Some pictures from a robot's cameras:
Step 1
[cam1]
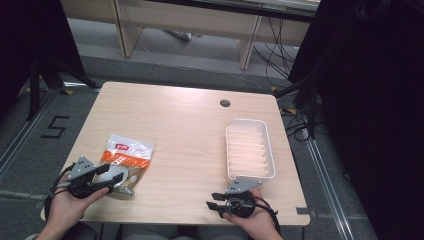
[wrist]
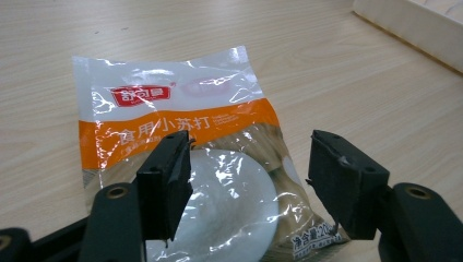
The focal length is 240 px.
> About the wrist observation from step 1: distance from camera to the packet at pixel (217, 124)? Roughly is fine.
19cm
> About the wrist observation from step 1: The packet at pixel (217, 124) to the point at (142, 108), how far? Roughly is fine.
6cm
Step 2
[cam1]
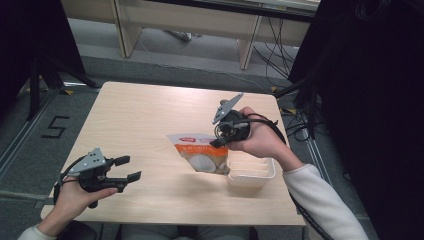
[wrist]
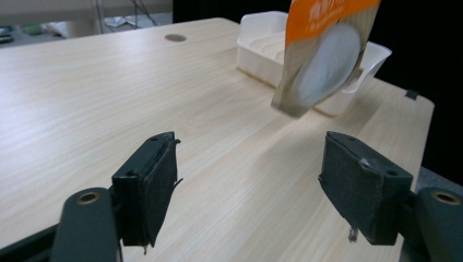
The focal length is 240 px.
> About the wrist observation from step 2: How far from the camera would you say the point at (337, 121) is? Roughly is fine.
37cm
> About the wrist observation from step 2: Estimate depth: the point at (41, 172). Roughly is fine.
22cm
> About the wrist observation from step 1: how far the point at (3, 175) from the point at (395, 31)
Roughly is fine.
47cm
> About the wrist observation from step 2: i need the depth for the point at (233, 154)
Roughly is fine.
28cm
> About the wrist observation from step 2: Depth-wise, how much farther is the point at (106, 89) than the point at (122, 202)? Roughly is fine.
27cm
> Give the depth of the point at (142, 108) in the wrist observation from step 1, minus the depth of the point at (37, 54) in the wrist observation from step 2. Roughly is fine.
-20cm
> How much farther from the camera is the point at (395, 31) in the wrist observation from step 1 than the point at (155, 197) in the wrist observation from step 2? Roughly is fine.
27cm
